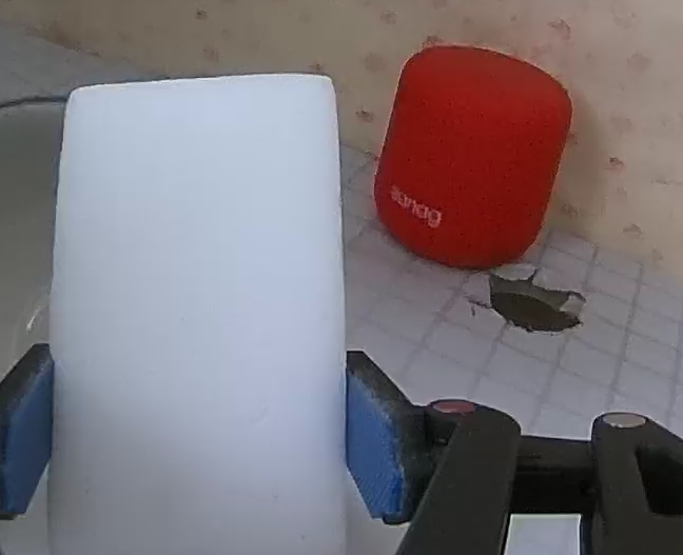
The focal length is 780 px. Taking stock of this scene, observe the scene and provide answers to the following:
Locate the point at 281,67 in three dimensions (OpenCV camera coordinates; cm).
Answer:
(-3.1, -11.2, 41.2)

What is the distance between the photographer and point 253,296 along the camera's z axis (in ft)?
0.44

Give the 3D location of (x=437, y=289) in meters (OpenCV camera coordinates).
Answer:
(0.040, 0.005, 0.326)

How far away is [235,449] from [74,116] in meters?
0.07

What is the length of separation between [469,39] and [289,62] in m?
0.10

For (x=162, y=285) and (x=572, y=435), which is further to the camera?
(x=572, y=435)

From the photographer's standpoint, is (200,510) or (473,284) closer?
(200,510)

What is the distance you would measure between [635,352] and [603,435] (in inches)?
9.44

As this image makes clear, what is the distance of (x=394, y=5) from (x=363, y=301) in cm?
15.2

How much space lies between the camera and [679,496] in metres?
0.08

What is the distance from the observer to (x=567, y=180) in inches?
14.65

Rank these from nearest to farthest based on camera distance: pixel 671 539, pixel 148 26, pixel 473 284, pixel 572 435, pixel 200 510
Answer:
pixel 671 539, pixel 200 510, pixel 572 435, pixel 473 284, pixel 148 26

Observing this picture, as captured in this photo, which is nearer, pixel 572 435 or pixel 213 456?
pixel 213 456

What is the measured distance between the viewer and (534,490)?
0.09m

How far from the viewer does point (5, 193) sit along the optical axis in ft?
0.57

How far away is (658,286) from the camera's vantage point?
0.36 m

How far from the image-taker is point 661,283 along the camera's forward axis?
359 millimetres

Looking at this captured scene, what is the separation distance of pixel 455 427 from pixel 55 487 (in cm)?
7.0

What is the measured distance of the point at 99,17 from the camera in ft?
1.46

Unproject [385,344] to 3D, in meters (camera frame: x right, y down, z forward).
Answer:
(0.016, 0.025, 0.291)

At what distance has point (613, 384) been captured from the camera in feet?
0.96

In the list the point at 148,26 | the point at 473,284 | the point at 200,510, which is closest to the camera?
the point at 200,510

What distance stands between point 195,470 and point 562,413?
183mm
